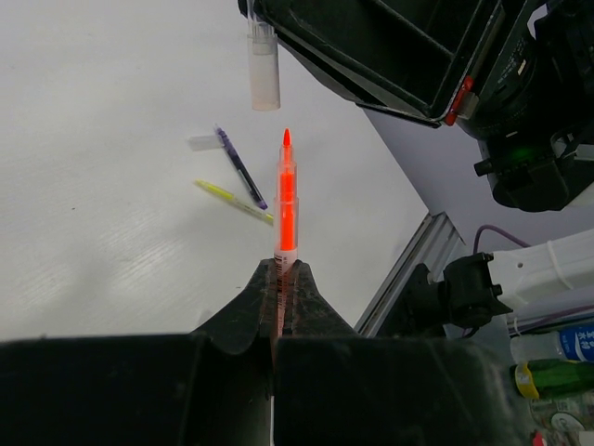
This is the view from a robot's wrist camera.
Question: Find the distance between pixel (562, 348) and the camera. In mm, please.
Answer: It's roughly 682 millimeters from the lens.

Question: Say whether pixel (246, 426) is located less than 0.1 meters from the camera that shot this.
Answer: Yes.

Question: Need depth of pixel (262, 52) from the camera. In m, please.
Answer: Somewhere near 0.115 meters.

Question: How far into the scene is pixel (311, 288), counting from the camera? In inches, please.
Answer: Maybe 4.3 inches.

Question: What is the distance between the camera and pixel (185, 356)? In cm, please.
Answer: About 3.9 centimeters.

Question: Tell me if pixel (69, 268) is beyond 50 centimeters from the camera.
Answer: No.

